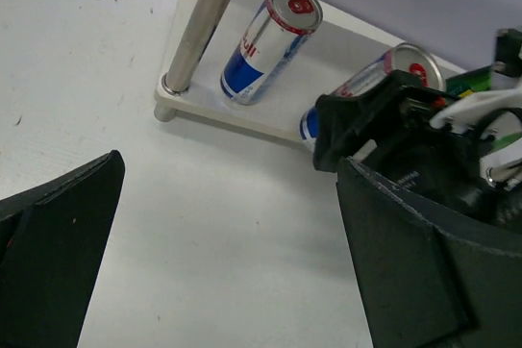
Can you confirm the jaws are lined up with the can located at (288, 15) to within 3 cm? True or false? False.
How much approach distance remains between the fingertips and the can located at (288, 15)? I'd say 183 mm.
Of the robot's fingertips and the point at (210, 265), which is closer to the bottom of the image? The point at (210, 265) is closer to the bottom edge than the robot's fingertips.
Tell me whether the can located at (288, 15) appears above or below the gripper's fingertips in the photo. In the photo, the can located at (288, 15) is above the gripper's fingertips.
